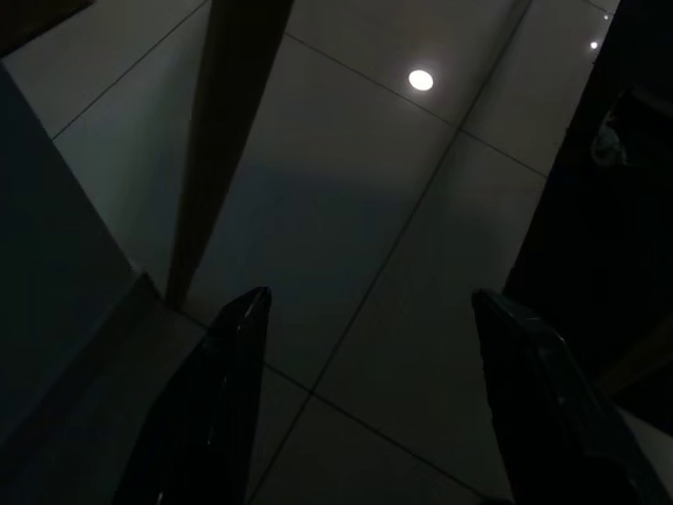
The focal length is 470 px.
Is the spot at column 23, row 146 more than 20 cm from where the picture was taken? Yes
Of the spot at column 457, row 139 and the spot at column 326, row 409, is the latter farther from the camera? No
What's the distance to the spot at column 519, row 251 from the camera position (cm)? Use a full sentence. Measured from the camera, the spot at column 519, row 251 is 87.4 cm away.
